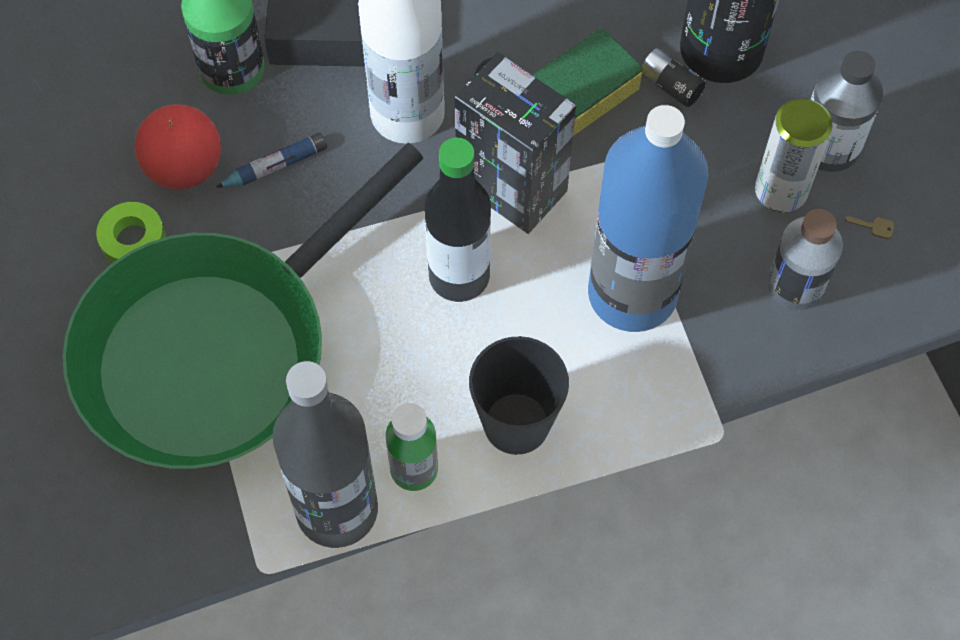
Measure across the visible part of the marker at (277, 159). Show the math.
Physical size ≈ 11.8 cm
Endpoints: (216, 187), (324, 139)
Size in pixels = √((324 - 216)² + (187 - 139)²) = 118 px
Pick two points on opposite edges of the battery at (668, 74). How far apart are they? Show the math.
Physical size ≈ 6.7 cm
Endpoints: (646, 58), (699, 96)
Size in pixels = √((699 - 646)² + (96 - 58)²) = 65 px
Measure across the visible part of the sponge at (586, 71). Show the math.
Physical size ≈ 7.2 cm
Endpoints: (571, 49), (611, 107)
Size in pixels = √((611 - 571)² + (107 - 49)²) = 70 px
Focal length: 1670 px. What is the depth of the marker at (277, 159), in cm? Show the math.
Distance from the camera = focal length · physical size / size in pixels = 1670 · 11.8 / 118 = 167.0 cm
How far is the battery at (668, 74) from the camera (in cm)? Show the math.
Distance from the camera = focal length · physical size / size in pixels = 1670 · 6.7 / 65 = 172.1 cm
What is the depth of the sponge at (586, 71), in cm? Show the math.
Distance from the camera = focal length · physical size / size in pixels = 1670 · 7.2 / 70 = 171.8 cm
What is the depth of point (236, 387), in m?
1.572
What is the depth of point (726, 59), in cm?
168.2
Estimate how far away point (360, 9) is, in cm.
153.2
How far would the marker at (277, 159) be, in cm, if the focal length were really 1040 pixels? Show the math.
Distance from the camera = focal length · physical size / size in pixels = 1040 · 11.8 / 118 = 104.0 cm
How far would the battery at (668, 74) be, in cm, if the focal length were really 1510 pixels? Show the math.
Distance from the camera = focal length · physical size / size in pixels = 1510 · 6.7 / 65 = 155.6 cm
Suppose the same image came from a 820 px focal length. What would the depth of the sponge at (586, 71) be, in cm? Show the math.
Distance from the camera = focal length · physical size / size in pixels = 820 · 7.2 / 70 = 84.3 cm
